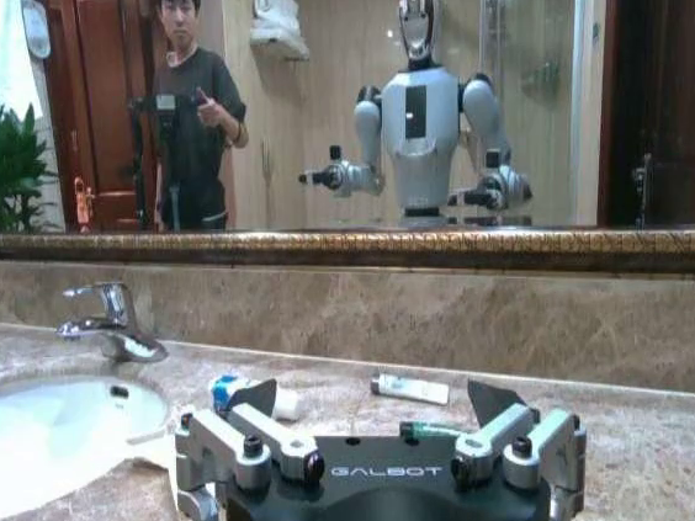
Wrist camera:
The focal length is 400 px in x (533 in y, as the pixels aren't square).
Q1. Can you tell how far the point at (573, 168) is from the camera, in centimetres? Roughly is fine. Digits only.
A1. 173

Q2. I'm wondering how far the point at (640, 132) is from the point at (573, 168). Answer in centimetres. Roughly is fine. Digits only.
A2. 42

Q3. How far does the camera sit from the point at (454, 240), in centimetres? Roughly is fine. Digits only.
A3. 62

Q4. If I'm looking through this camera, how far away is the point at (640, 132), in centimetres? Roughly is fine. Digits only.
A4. 131

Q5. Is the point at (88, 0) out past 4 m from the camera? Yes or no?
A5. No

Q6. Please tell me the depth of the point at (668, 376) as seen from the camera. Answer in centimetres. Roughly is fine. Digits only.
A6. 54

